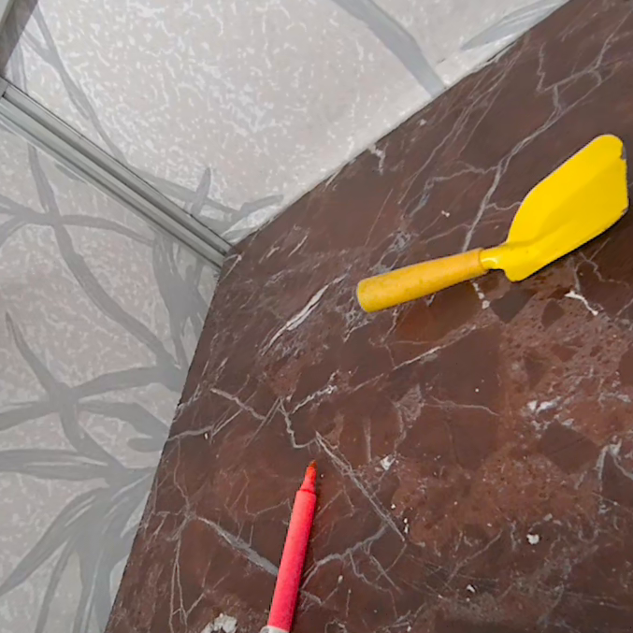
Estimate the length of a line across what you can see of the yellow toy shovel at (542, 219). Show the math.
Real size ≈ 15.8 cm
Edge pixels: (409, 300), (626, 169)
Apparent size = sqrt((626 - 409)^2 + (300 - 169)^2) = 253 px
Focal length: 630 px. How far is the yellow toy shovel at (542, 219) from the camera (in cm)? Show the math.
Depth = focal length * real size / apparent size = 630 * 15.8 / 253 = 39.3 cm
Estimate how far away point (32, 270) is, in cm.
78.7
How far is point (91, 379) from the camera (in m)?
0.80
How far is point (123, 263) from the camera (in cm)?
86.3
